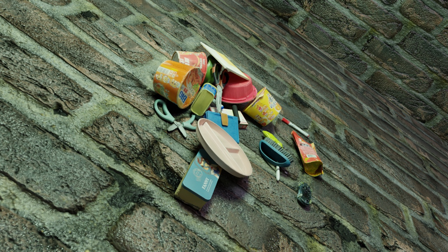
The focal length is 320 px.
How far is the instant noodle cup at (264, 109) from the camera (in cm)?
131.3
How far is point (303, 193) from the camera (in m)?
1.099
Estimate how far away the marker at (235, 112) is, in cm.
122.2
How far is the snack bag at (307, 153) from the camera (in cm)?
131.9
